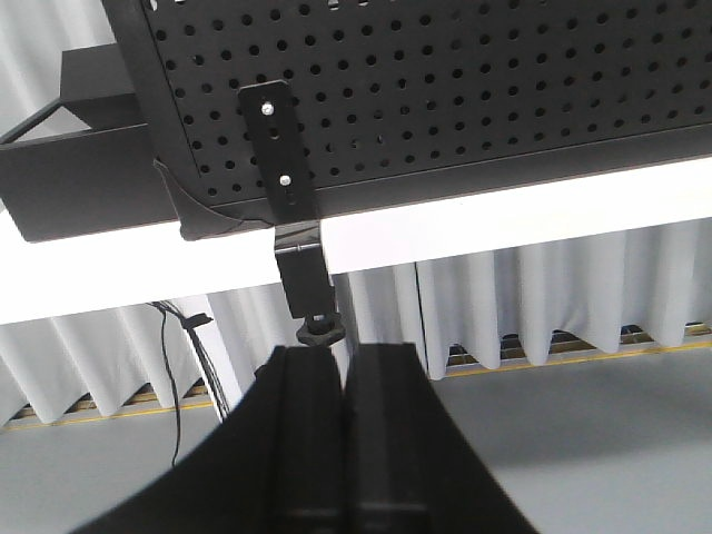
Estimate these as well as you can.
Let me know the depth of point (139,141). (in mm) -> 368mm
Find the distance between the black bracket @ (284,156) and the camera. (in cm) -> 33.9cm
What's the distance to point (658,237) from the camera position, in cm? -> 121.2cm
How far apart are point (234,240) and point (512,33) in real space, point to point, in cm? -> 21.2cm
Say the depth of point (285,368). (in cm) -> 10.2cm
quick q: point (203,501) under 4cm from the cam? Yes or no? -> No
